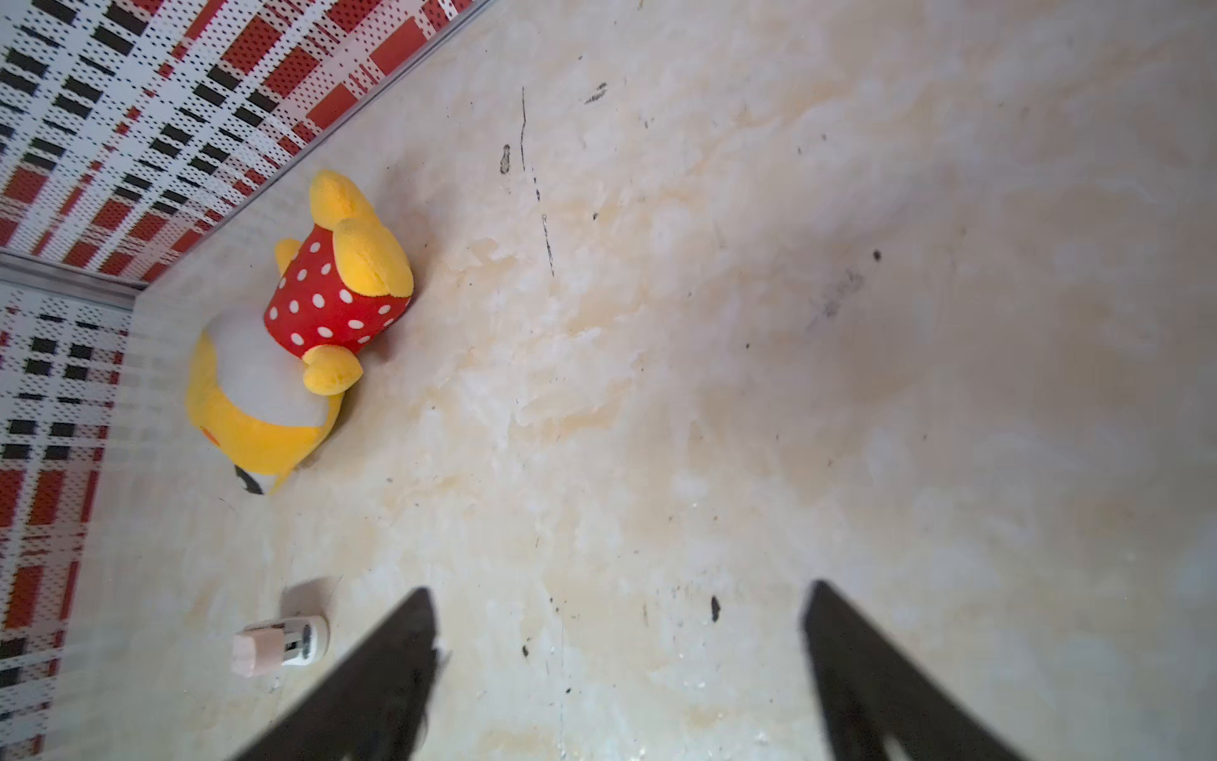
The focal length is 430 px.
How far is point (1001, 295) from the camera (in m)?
0.153
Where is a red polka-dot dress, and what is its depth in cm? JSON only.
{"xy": [319, 312], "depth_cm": 27.0}
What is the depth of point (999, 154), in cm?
16.2
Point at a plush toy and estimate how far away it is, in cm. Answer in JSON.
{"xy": [276, 363], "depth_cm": 27.6}
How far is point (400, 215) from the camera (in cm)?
34.6
